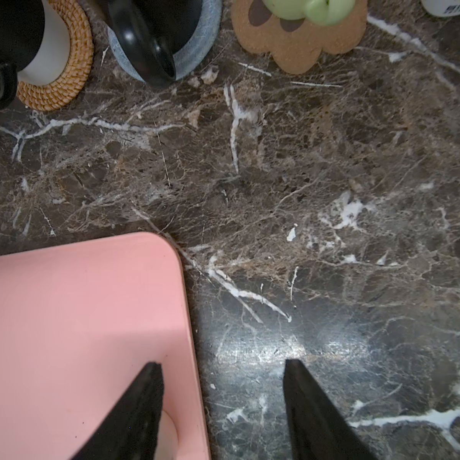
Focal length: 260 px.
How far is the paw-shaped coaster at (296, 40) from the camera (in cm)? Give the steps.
Actual span: about 9.6 cm
Opposite edges: (236, 37), (361, 37)
Span in pixels = 361 - 236 = 125 px
Depth = focal length * actual span / span in pixels = 260 * 9.6 / 125 = 20.0 cm
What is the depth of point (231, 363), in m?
0.233
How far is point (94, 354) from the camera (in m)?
0.263
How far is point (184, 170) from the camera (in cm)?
23.5
